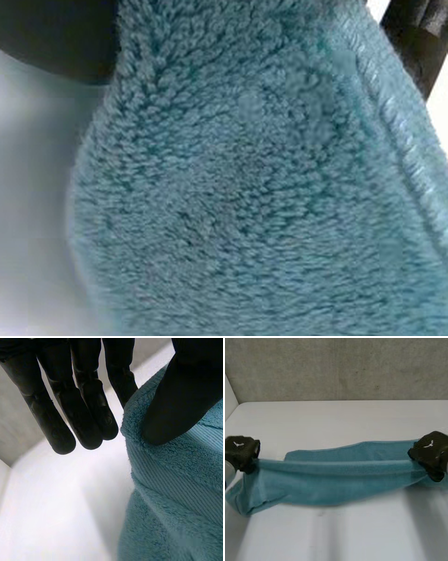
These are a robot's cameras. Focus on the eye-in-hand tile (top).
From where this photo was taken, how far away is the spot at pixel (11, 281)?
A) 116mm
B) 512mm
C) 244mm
C
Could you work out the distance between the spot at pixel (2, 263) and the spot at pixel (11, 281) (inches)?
0.3in
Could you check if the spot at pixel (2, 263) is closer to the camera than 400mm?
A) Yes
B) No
A
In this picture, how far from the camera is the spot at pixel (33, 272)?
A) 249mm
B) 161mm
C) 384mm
A
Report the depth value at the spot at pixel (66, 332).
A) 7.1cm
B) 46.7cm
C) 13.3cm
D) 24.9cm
D
